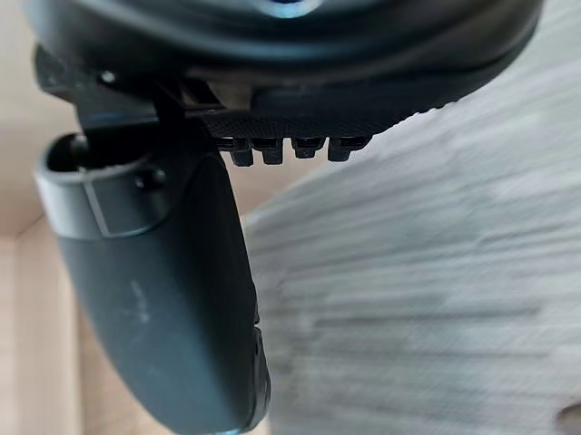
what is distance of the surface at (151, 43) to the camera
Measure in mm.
Around 43mm
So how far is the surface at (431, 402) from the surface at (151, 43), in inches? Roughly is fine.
Around 27in
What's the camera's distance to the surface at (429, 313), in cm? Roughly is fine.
Around 55cm
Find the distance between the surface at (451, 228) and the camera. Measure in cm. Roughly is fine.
Around 53cm
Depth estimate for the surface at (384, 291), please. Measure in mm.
Around 600mm
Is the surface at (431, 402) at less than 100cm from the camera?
Yes
